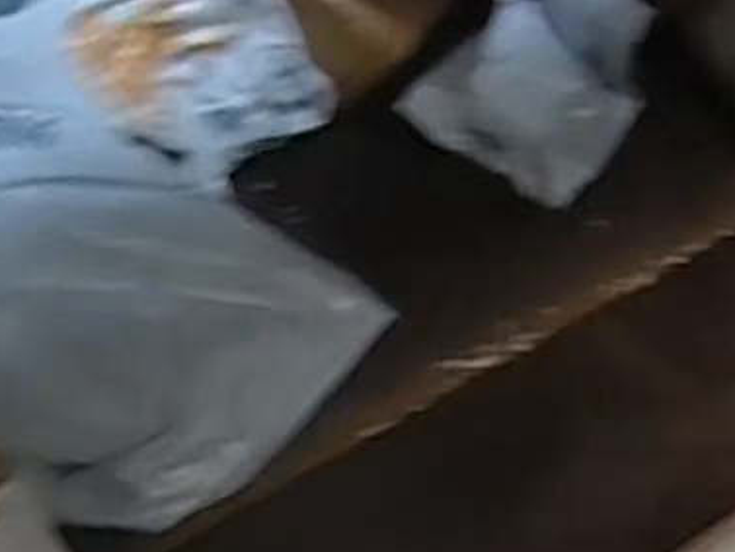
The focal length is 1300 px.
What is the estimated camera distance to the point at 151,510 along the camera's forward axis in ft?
2.078

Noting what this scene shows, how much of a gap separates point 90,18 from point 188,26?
0.176 ft

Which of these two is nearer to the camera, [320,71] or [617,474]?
[617,474]

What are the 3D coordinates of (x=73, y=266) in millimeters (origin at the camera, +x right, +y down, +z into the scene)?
(-142, -5, 645)

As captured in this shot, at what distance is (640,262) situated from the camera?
2.505 feet

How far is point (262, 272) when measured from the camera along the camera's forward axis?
2.268 feet

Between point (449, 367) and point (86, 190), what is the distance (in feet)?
0.711

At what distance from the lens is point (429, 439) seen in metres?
0.671

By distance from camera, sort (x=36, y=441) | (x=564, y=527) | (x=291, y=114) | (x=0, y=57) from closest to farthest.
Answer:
(x=564, y=527) → (x=36, y=441) → (x=0, y=57) → (x=291, y=114)

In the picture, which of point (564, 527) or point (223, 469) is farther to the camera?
point (223, 469)

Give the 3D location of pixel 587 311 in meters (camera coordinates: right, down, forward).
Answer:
(0.124, 0.020, 0.728)

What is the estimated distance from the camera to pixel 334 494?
651 millimetres

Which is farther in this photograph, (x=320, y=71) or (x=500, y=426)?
(x=320, y=71)

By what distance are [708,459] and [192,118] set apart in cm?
34.8

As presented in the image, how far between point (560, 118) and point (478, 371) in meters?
0.186

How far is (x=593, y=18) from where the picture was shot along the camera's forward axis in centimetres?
79.3

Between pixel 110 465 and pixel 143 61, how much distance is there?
0.222 metres

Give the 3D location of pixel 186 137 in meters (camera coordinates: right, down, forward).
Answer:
(-0.104, -0.080, 0.755)

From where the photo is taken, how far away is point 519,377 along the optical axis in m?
0.693

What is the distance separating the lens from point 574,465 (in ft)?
1.973

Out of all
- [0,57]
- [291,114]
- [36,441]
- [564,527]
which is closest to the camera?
[564,527]

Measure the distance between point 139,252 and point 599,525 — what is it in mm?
261

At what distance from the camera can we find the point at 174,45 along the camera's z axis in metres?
0.722
